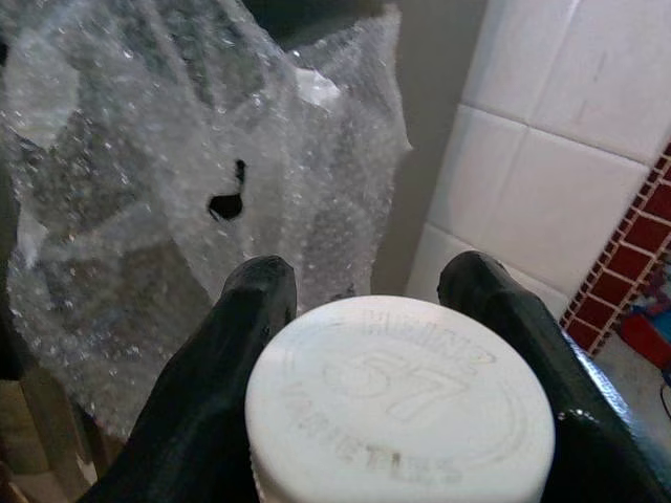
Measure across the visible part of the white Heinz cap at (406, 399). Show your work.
Real span ≈ 4.1 cm
Edge pixels: (246, 399), (546, 399)
Apparent span = 546 − 246 = 300 px
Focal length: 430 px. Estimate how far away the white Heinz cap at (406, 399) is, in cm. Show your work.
Depth = focal length × real span ÷ apparent span = 430 × 4.1 ÷ 300 = 5.9 cm
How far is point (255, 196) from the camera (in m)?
0.288
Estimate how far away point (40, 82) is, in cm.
22.0
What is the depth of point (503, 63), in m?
0.630
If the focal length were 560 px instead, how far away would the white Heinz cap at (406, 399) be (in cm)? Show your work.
Depth = focal length × real span ÷ apparent span = 560 × 4.1 ÷ 300 = 7.7 cm
